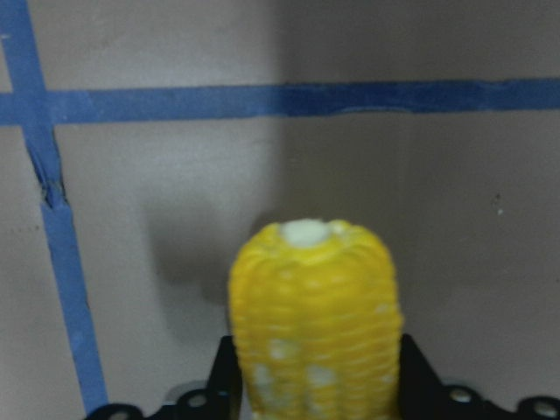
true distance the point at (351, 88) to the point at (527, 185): 0.07 metres
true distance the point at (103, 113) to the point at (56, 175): 0.03 metres
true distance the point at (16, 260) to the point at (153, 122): 0.07 metres
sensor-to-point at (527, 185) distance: 0.15 metres
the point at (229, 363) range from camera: 0.13 metres
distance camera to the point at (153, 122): 0.13 metres
